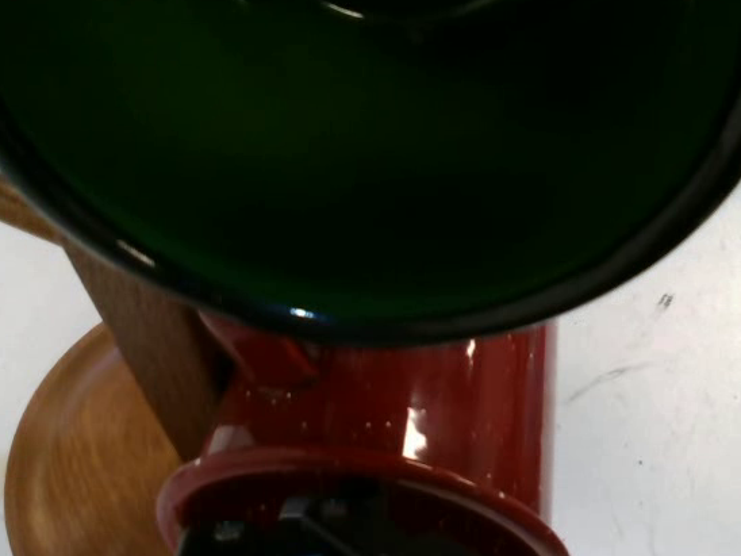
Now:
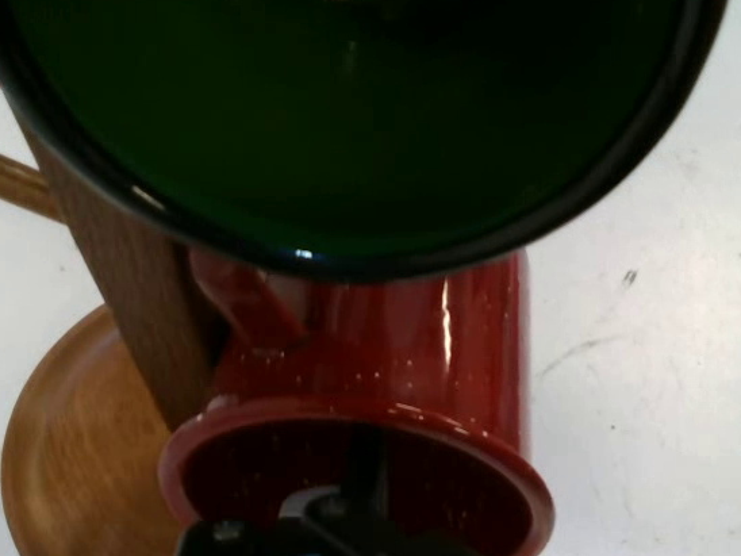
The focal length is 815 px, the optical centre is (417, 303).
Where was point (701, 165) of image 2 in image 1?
out of view
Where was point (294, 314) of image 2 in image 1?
[302, 352]
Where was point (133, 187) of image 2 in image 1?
[118, 241]
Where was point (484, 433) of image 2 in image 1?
[500, 494]
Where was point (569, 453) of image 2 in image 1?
[594, 487]
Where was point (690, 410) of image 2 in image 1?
[723, 446]
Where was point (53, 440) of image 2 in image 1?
[60, 452]
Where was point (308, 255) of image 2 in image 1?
[308, 319]
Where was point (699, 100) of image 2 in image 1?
out of view
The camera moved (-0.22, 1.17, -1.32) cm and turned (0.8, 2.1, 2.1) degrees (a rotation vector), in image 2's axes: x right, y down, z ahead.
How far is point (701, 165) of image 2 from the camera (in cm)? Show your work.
In image 1: out of view, so can't triangulate
Depth ≈ 39.5 cm
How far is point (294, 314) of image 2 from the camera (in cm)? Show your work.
In image 1: (302, 352)
Lens distortion: small
Without the rotation = (302, 352) rotated by (-0.8, -2.1, -2.1) degrees = (273, 369)
Parallax in y = 369 - 314 = 55 px
Pixels from centre = 369 - 303 = 66 px
Depth = (focal length · move down - pixels from centre · move ahead) / parallax = (815 · 1.17 - 66 · (-1.32)) / 55 = (953.55 - (-87.12)) / 55 = 1040.67 / 55 = 18.9 cm
